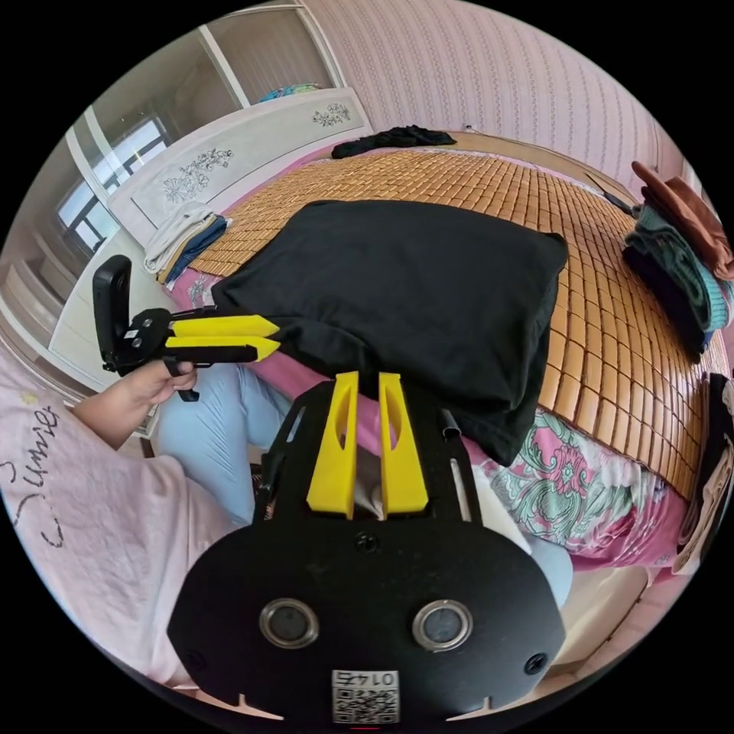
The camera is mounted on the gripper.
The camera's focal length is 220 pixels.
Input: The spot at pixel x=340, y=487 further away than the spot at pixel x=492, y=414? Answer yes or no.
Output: no
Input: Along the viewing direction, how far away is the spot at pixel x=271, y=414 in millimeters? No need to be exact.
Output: 565 mm
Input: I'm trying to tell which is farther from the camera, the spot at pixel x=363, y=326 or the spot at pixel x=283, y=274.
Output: the spot at pixel x=283, y=274
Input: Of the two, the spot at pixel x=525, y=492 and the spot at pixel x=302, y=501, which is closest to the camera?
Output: the spot at pixel x=302, y=501
